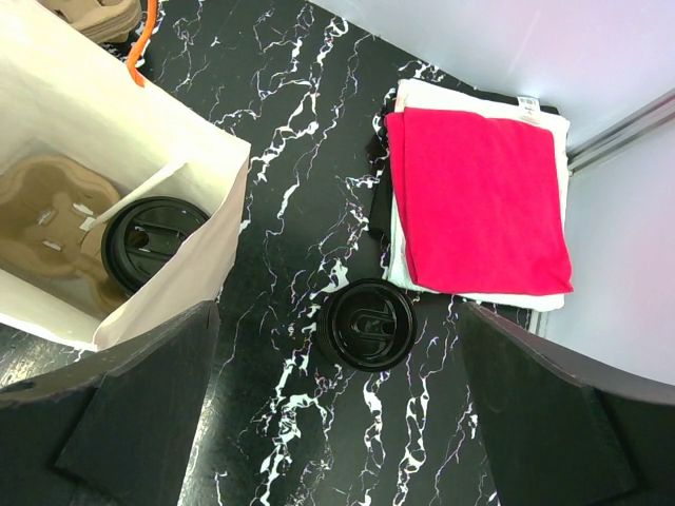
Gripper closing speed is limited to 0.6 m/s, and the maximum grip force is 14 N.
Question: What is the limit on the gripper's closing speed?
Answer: 0.6 m/s

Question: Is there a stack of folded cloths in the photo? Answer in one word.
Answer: Yes

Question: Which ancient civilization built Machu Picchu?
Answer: Machu Picchu was built by the Inca.

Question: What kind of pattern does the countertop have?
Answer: White marble-like veins on black

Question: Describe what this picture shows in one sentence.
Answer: A gripper's two dark fingers reach over a black counter holding a black-lidded cup, a folded pile of cloths with a red one on top, and an open paper bag with a cup carrier and another black lid inside.

Question: How far apart, point to point, are the bag seen at (63, 95) and pixel (360, 181) in centimetres?
Answer: roughly 32.7 cm

